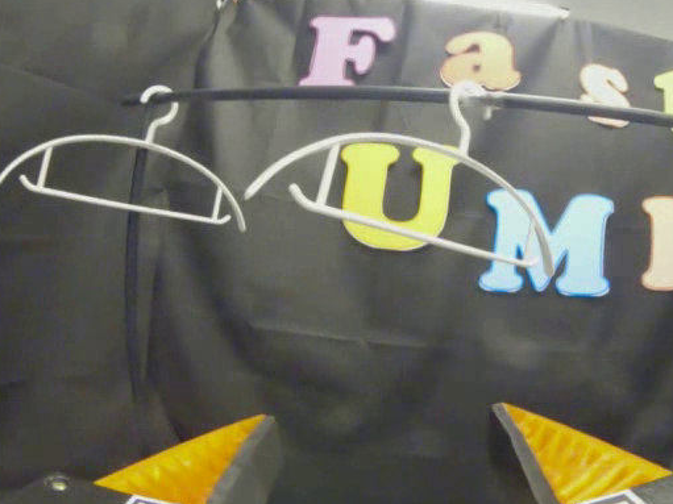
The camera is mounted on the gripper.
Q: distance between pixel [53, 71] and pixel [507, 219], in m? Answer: Around 1.332m, point to point.
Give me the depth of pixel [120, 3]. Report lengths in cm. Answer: Roughly 96.6cm from the viewpoint.
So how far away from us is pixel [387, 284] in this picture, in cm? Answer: 112.3cm.
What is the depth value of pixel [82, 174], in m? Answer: It's about 0.984m away.
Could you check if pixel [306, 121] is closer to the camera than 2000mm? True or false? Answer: true
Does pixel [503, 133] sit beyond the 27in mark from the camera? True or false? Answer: true
